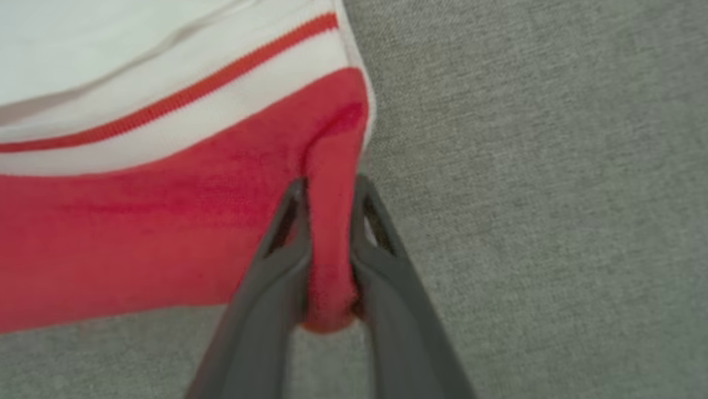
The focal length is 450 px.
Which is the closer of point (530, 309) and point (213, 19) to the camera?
point (213, 19)

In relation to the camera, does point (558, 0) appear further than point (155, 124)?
Yes

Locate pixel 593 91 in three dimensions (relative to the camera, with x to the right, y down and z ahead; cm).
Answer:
(6.5, -2.9, 12.5)

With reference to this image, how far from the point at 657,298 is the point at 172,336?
131 millimetres

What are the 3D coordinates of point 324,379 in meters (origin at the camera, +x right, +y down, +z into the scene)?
(-0.009, 0.049, 0.129)

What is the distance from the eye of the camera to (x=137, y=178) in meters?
0.113

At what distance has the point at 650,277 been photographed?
12.6cm

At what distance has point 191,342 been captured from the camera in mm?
129

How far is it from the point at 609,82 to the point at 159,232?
0.423 ft

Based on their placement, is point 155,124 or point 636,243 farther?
point 636,243

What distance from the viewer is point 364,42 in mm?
125

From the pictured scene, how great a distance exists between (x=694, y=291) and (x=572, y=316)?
3.2cm

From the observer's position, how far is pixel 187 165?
11.1 cm

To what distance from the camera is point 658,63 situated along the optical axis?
0.125 metres

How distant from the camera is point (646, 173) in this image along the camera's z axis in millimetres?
125

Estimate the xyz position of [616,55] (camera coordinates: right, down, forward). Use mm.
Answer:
(71, -39, 125)

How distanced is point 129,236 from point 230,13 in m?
0.066

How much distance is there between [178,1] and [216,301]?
8.0cm

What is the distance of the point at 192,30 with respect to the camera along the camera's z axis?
105mm

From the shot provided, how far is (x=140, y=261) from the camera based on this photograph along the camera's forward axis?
11.9 cm

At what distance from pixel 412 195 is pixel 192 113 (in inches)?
2.44
